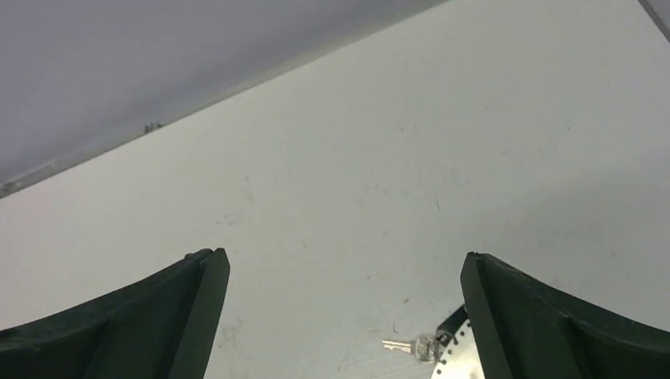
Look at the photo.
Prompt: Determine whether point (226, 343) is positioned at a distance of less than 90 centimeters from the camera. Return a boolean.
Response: True

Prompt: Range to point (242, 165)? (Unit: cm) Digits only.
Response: 57.2

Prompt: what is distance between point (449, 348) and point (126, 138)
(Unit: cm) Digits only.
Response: 62.5

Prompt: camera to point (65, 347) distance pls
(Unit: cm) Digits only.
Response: 6.7

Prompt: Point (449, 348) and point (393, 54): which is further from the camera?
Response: point (393, 54)

